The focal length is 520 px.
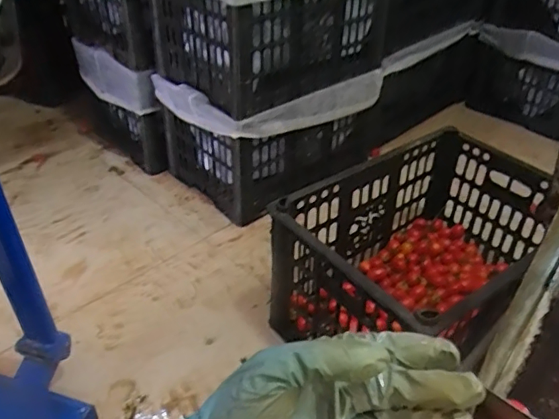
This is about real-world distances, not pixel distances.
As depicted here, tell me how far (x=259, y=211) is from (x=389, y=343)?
993 millimetres

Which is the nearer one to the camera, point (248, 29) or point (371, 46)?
point (248, 29)

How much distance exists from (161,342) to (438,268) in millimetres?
571

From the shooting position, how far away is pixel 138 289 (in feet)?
3.546

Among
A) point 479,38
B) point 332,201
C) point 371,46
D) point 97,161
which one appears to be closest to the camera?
point 332,201

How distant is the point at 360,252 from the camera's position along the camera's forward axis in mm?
1074

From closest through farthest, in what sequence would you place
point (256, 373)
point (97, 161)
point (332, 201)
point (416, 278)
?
point (256, 373) < point (332, 201) < point (416, 278) < point (97, 161)

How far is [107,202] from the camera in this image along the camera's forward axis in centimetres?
133.3

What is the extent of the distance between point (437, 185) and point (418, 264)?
7.08 inches

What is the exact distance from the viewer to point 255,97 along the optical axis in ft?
3.726

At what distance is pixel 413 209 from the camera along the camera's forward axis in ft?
3.758

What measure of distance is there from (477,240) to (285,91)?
53.2 centimetres

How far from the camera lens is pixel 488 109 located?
1799 millimetres

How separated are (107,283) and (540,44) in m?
1.351

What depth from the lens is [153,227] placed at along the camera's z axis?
1.259 metres

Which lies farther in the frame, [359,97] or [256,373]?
[359,97]

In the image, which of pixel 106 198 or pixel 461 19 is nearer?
pixel 106 198

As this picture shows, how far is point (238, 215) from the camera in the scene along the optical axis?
127.2 cm

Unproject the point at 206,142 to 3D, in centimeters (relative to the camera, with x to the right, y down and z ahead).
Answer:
(-17.2, -16.0, 124.7)

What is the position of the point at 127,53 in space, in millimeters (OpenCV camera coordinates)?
(-376, -386, 1299)

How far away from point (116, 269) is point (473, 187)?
775mm

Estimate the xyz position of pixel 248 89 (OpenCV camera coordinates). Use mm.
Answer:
(-66, -251, 1095)

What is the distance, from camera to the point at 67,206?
132.8 cm
